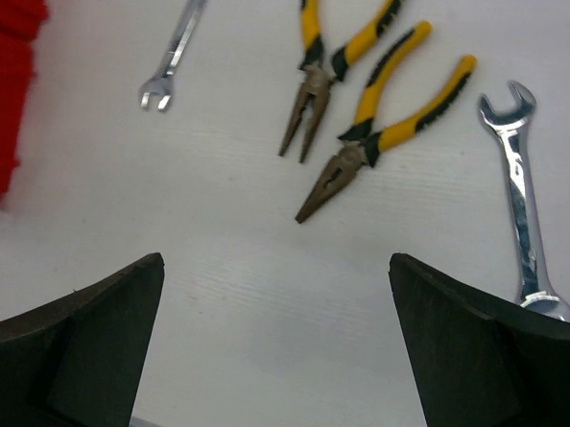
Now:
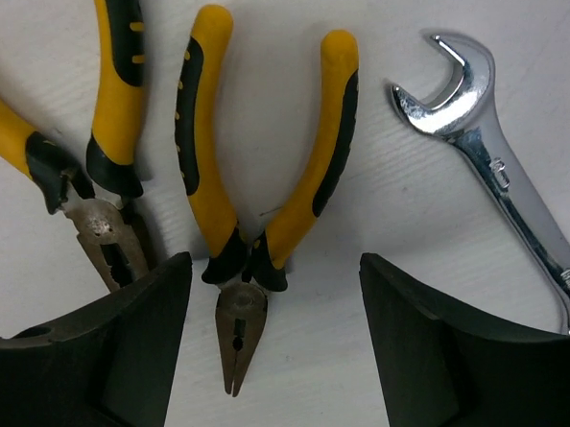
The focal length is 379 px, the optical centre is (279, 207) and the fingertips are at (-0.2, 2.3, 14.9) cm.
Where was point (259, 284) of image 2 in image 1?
[364, 152]
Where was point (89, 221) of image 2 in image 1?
[313, 78]
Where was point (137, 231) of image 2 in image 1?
[326, 97]
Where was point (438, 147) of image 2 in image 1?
[490, 138]
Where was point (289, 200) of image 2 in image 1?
[403, 121]
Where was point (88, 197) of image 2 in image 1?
[321, 69]
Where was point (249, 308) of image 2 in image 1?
[349, 164]
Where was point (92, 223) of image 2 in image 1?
[314, 80]
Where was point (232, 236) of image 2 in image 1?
[368, 120]
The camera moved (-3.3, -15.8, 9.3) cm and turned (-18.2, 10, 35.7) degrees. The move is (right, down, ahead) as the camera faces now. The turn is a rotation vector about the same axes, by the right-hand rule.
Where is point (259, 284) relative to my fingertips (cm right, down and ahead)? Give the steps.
Same point in image 1: (364, 152)
Lens distortion: small
Corrected for the turn = (364, 152) rotated by (18.2, -10, -35.7) degrees = (214, 4)
Disparity in y = 4 - 284 = -280 px
Pixels from centre = 4 - 207 = -203 px
Depth = (focal length * move down - pixels from centre * move ahead) / disparity = (379 * (-15.8) - (-203) * 9.3) / (-280) = (-5988.2 - (-1887.9)) / (-280) = -4100.3 / (-280) = 14.6 cm
Right of the camera = (x - centre x) * depth / focal length = (259 - 279) * 14.6 / 379 = -0.8 cm
Down from the camera = (y - centre y) * depth / focal length = (284 - 207) * 14.6 / 379 = 3.0 cm
Offset = (right, down, depth) - fingertips = (-0.8, 3.0, 14.6) - (-0.2, 2.3, 14.9) = (-0.6, 0.7, -0.3) cm
If I closed now, would that point be between the fingertips? yes
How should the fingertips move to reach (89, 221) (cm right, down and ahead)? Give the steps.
Same point in image 1: (313, 78)
Lens distortion: small
Corrected for the turn = (313, 78) rotated by (18.2, -10, -35.7) degrees = (110, -47)
Disparity in y = -47 - 221 = -268 px
Pixels from centre = -47 - 207 = -254 px
Depth = (focal length * move down - pixels from centre * move ahead) / disparity = (379 * (-15.8) - (-254) * 9.3) / (-268) = (-5988.2 - (-2362.2)) / (-268) = -3626 / (-268) = 13.5 cm
Right of the camera = (x - centre x) * depth / focal length = (89 - 279) * 13.5 / 379 = -6.8 cm
Down from the camera = (y - centre y) * depth / focal length = (221 - 207) * 13.5 / 379 = 0.5 cm
Offset = (right, down, depth) - fingertips = (-6.8, 0.5, 13.5) - (-0.2, 2.3, 14.9) = (-6.6, -1.8, -1.4) cm
If I closed now, would that point be between the fingertips? no
